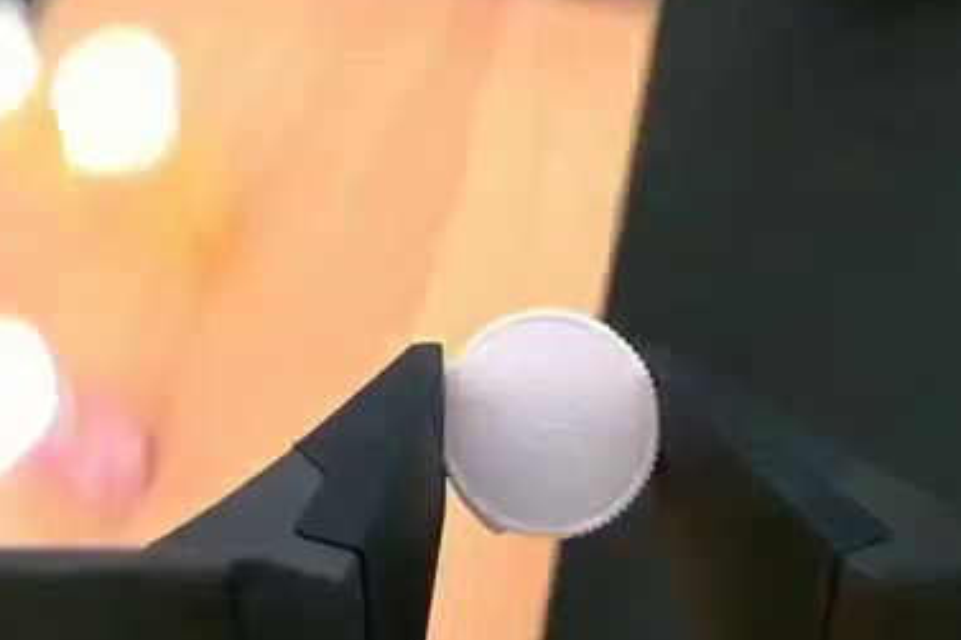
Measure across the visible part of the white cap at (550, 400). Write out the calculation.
Physical size ≈ 2.5 cm
Edges: (550, 309), (550, 534)
Apparent size = 534 - 309 = 225 px
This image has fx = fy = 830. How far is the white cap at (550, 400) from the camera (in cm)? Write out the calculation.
Distance from the camera = focal length × physical size / apparent size = 830 × 2.5 / 225 = 9.2 cm
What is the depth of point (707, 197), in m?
0.414
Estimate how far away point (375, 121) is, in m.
0.261
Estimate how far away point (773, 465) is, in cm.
7.3
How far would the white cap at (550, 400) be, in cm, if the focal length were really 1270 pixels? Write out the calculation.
Distance from the camera = focal length × physical size / apparent size = 1270 × 2.5 / 225 = 14.1 cm
